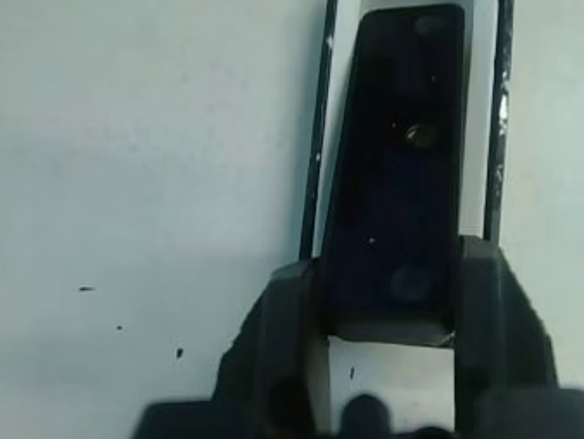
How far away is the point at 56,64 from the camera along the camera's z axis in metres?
0.174

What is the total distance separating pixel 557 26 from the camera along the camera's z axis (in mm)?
163

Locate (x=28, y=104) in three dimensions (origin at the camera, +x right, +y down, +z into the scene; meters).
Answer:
(-0.077, -0.033, 0.172)

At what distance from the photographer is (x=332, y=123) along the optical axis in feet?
0.433

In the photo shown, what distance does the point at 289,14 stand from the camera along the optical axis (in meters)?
0.171

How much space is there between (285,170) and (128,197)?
0.046m

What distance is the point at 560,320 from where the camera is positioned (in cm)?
14.1

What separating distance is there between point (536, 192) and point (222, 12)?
11.2 centimetres

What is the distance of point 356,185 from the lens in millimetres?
117

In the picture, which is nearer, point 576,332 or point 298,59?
point 576,332

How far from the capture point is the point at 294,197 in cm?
15.7

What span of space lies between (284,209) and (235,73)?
0.148 feet

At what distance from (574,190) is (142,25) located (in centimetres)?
14.2

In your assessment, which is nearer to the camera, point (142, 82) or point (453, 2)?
point (453, 2)

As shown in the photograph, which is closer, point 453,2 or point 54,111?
point 453,2

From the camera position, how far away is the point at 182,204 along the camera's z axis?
0.160 metres

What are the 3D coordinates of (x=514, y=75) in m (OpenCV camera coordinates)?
(0.070, -0.046, 0.160)

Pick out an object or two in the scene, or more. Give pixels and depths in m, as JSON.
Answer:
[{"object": "box", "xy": [488, 45], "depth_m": 0.137}]
